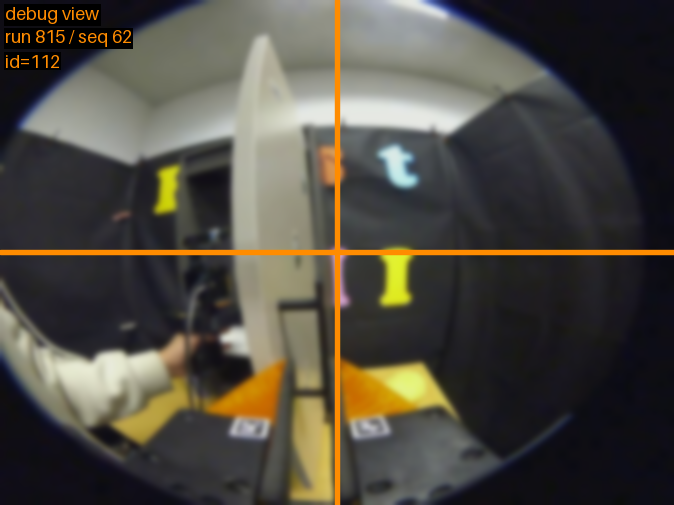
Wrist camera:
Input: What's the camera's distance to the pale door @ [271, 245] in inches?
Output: approx. 6.4 inches
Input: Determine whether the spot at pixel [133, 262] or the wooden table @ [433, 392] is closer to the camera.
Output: the wooden table @ [433, 392]
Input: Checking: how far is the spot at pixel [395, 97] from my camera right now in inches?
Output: approx. 40.0 inches
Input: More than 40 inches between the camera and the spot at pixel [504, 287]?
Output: no
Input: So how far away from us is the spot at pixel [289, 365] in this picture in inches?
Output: approx. 5.1 inches
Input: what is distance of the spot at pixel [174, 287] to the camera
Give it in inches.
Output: approx. 32.0 inches
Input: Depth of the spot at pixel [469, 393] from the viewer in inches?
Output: approx. 29.5 inches
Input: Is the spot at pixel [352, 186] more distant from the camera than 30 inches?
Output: yes
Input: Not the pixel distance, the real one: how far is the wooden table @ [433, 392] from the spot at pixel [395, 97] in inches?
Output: approx. 64.4 inches
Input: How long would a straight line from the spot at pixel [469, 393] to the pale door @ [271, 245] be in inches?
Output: approx. 47.1 inches
